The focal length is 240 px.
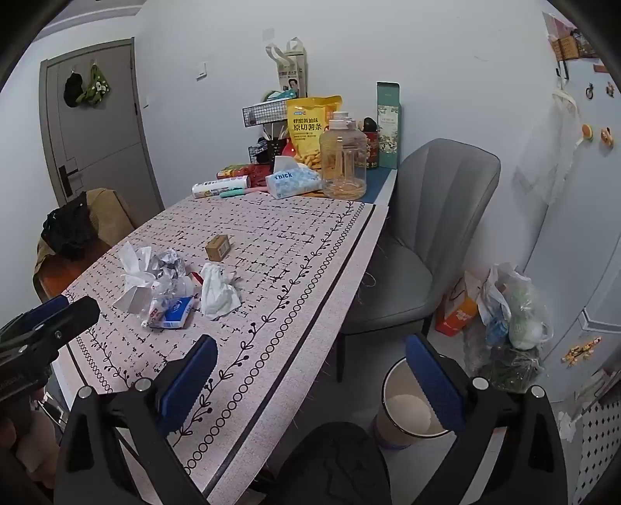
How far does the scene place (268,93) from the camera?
844 mm

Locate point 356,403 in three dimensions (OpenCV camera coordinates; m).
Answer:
(0.188, 0.569, 0.862)

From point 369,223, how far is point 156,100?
1.810 metres

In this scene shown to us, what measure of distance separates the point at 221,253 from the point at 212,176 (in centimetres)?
120.8

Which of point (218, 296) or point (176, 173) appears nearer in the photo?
point (218, 296)

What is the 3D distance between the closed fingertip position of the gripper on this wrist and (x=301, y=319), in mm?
175

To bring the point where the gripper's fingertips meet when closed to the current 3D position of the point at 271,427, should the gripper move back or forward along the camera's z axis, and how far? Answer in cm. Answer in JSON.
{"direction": "forward", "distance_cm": 6.4}

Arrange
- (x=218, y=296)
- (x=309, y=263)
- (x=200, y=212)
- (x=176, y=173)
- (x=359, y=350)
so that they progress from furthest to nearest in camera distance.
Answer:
1. (x=176, y=173)
2. (x=359, y=350)
3. (x=200, y=212)
4. (x=309, y=263)
5. (x=218, y=296)

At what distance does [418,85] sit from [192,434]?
3.705ft

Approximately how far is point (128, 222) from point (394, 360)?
127.7 centimetres

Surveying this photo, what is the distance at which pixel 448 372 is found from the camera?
74 mm

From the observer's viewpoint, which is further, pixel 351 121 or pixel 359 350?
pixel 359 350

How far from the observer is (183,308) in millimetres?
298

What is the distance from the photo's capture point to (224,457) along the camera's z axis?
163 millimetres

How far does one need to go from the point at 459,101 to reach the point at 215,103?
48.22 inches

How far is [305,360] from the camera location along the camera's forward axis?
0.254m

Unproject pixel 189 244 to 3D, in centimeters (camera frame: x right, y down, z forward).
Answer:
(-27.0, -4.9, 48.1)

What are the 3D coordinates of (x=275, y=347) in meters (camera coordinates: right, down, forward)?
(-0.041, 0.096, 0.268)

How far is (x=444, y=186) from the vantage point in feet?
2.300

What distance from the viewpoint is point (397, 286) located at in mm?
752

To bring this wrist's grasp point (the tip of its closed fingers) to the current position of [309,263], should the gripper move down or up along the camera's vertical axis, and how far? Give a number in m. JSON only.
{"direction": "up", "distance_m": 0.042}

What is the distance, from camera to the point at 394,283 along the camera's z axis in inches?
30.09

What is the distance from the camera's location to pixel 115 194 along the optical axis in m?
0.665

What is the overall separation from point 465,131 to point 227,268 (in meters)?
0.959

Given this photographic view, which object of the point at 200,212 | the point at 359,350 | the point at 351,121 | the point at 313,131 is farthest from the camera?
the point at 359,350

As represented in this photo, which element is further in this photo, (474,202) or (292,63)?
(292,63)

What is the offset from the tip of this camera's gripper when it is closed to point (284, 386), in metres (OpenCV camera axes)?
(-0.029, 0.090, 0.100)
